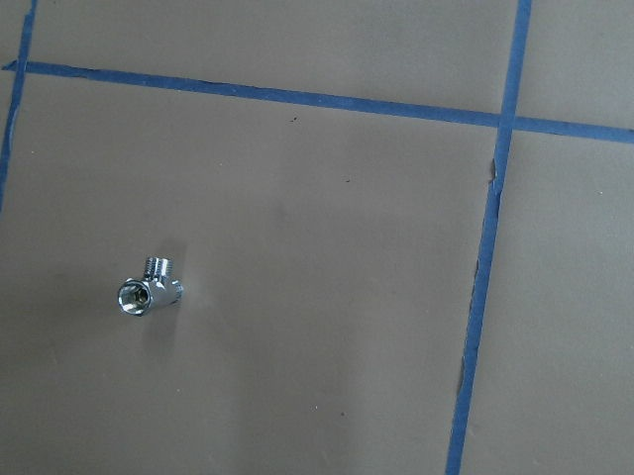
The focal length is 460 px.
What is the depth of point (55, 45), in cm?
38.5
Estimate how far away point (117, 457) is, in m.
0.371
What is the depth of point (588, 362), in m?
0.335
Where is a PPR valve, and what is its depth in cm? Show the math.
Pixel: (155, 291)
Opposite edges: (118, 297), (170, 276)
Size in pixels = √((170 − 118)² + (297 − 276)²) = 56 px
Actual size ≈ 4.2 cm
Depth = focal length × actual size ÷ size in pixels = 460 × 4.2 ÷ 56 = 34.5 cm
